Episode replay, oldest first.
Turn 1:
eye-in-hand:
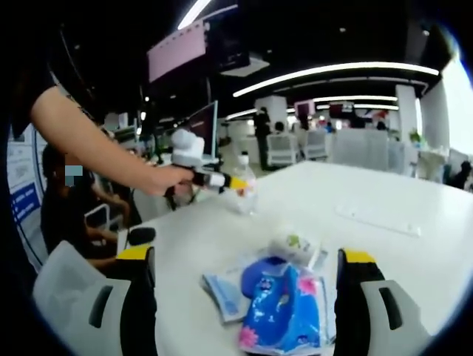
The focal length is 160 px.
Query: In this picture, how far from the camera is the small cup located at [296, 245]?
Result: 9.2 inches
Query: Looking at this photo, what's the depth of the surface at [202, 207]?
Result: 22.1 inches
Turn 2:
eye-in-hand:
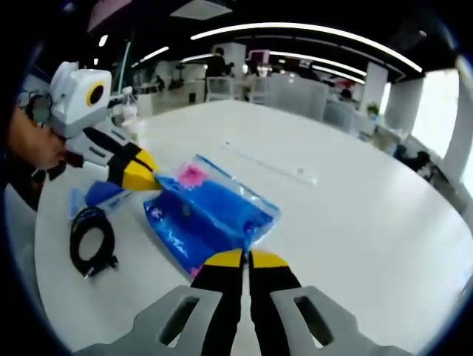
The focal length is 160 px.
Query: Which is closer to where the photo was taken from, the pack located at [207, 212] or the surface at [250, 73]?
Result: the pack located at [207, 212]
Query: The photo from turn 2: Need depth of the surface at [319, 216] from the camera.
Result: 8.9 inches
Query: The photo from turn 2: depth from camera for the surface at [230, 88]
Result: 85.1 inches
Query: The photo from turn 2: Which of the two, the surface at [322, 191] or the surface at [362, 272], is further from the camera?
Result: the surface at [322, 191]
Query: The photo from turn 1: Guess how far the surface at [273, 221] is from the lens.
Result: 16.6 inches
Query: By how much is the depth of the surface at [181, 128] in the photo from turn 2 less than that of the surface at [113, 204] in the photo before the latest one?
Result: 27.2 inches
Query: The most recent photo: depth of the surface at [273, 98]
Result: 41.1 inches
